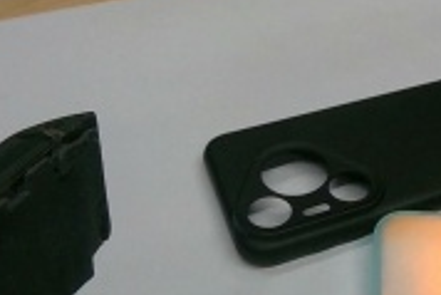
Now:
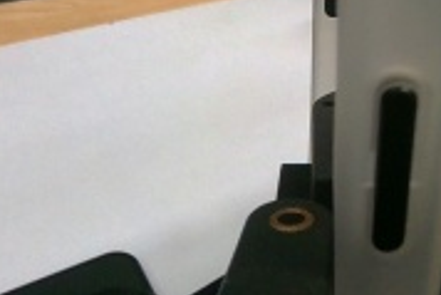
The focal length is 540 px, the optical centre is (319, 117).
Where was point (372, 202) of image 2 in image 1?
moved
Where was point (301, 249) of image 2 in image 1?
on the gripper
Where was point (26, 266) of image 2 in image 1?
[404, 84]
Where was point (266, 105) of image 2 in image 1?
out of view
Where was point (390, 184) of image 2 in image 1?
moved
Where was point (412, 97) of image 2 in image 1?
moved
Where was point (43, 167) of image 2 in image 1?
[389, 29]
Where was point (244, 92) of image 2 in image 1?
out of view
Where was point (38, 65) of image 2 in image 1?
out of view
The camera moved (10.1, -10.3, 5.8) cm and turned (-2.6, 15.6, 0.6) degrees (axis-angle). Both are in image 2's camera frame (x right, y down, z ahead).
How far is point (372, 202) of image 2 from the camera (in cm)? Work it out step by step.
In image 1: it moved, so can't triangulate
Depth: about 7.0 cm
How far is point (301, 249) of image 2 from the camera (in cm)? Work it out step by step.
In image 1: it moves with the camera, so can't triangulate
Depth: about 7.0 cm
